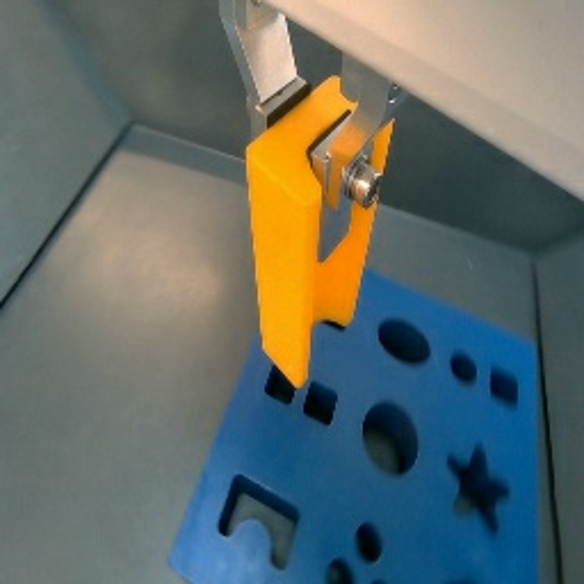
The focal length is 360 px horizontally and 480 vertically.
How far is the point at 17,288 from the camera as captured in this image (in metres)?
0.37

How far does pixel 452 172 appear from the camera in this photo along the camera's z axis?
39.4 cm

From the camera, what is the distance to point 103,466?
298 millimetres

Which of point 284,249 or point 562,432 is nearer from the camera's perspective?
point 284,249

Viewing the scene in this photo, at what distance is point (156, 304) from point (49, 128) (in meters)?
0.21

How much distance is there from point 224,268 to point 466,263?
275mm

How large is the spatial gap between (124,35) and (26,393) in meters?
0.32

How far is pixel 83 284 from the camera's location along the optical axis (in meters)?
0.38

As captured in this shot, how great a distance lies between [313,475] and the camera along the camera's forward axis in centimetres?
25.5

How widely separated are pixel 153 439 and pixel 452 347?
0.27 metres

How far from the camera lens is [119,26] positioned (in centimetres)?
41.8

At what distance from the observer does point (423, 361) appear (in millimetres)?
314

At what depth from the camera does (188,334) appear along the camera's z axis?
355 mm

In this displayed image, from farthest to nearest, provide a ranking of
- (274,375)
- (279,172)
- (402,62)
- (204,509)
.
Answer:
(274,375) > (204,509) > (279,172) > (402,62)

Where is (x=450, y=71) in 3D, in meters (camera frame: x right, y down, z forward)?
(0.031, -0.031, 0.066)

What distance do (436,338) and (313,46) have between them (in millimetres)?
254

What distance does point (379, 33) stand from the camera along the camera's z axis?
0.238ft

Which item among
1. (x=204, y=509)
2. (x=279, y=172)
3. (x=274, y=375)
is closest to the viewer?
(x=279, y=172)

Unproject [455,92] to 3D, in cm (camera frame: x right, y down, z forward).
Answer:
(3.2, -2.9, 6.7)

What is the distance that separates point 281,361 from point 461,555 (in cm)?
16.8

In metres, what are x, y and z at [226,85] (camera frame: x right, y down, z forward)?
(-0.069, -0.183, 0.418)

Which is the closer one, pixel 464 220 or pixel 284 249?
pixel 284 249

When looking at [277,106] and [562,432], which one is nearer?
[277,106]
